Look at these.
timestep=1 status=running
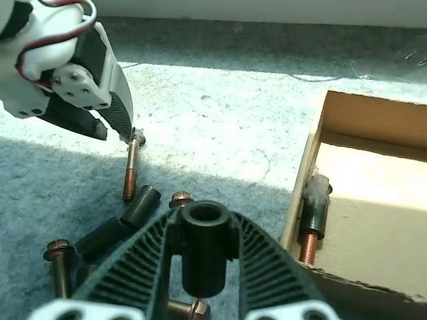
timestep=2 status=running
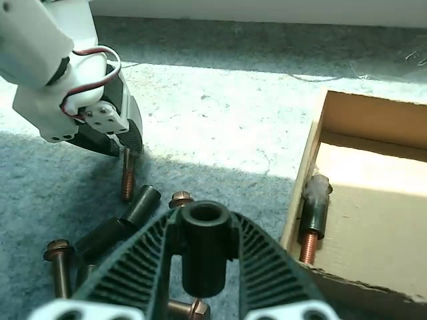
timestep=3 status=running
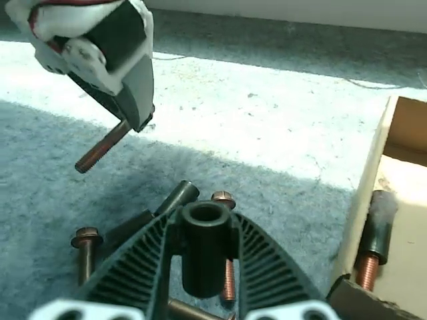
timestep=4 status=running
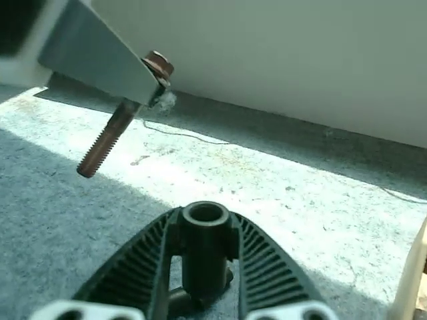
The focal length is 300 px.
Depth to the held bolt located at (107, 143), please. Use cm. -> about 15.5 cm
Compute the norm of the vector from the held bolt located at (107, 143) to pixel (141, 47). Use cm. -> about 47.4 cm
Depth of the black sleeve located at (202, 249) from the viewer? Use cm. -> about 11.4 cm
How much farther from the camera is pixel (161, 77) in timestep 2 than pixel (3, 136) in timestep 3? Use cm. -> 6.4 cm
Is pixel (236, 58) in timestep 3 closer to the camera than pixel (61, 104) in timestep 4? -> yes
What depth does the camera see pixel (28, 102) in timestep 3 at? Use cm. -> about 33.8 cm
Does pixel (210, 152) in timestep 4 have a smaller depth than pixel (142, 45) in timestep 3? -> no
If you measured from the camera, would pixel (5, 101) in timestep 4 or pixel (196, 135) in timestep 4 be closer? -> pixel (196, 135) in timestep 4
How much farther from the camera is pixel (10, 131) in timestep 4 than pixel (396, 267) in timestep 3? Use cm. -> 25.1 cm
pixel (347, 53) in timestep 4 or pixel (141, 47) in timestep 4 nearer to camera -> pixel (347, 53) in timestep 4
